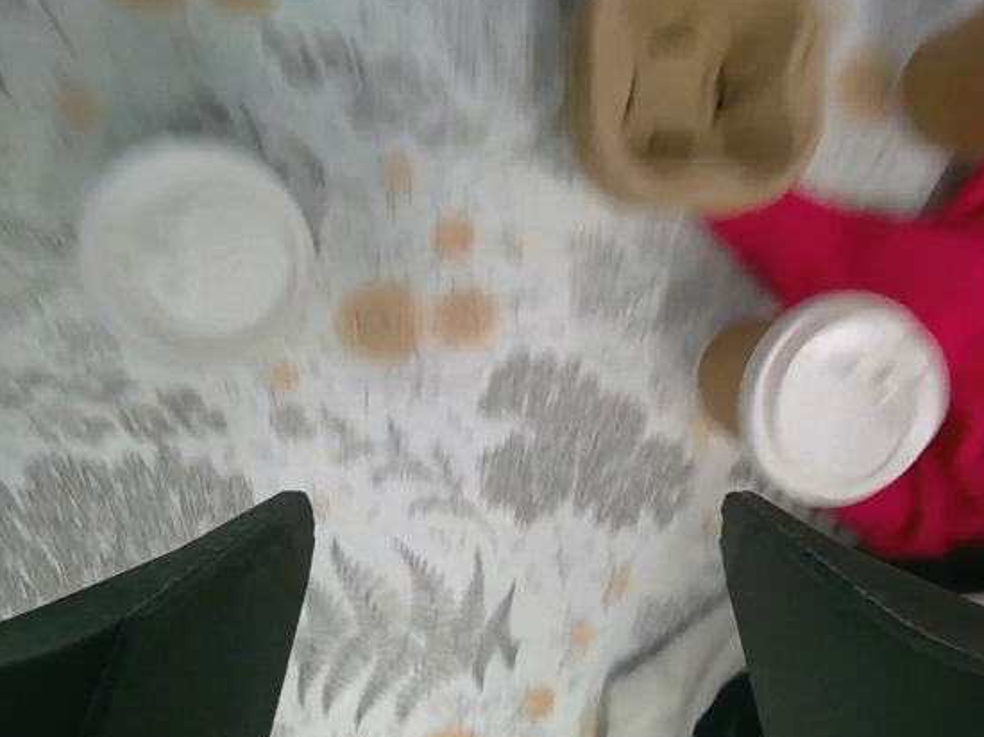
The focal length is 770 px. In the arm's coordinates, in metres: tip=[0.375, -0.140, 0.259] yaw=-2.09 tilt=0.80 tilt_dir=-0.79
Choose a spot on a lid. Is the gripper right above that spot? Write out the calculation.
Lid: at (847, 374)
Spot straight below the gripper: (400, 386)
Error right in the image ≈ 0.176 m
Error up in the image ≈ 0.009 m
Image right, in the arm's axes = (cos(yaw), sin(yaw)) = (cos(-2.09), sin(-2.09)) = (-0.496, -0.868)
Image up, in the arm's axes = (-sin(yaw), cos(yaw)) = (0.868, -0.496)
Move = error right * image right + error up * image up = 0.176 * (-0.496, -0.868) + 0.009 * (0.868, -0.496) = (-0.079, -0.157) m
New position = tip + move = (0.375, -0.140) + (-0.079, -0.157) = (0.296, -0.297) m
Distance to move = sqrt((-0.079)^2 + (-0.157)^2) = 0.176 m
Lined up (within 0.02 m)? 0.176 >= 0.02, so no
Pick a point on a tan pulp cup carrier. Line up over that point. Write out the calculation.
Tan pulp cup carrier: at (698, 50)
Spot straight below the gripper: (400, 386)
Error right in the image ≈ 0.134 m
Error up in the image ≈ 0.155 m
Image right, in the arm's axes = (cos(yaw), sin(yaw)) = (cos(-2.09), sin(-2.09)) = (-0.496, -0.868)
Image up, in the arm's axes = (-sin(yaw), cos(yaw)) = (0.868, -0.496)
Move = error right * image right + error up * image up = 0.134 * (-0.496, -0.868) + 0.155 * (0.868, -0.496) = (0.068, -0.193) m
New position = tip + move = (0.375, -0.140) + (0.068, -0.193) = (0.443, -0.333) m
Distance to move = sqrt(0.068^2 + (-0.193)^2) = 0.205 m
Lined up to begin with (within 0.02 m)? 0.205 >= 0.02, so no
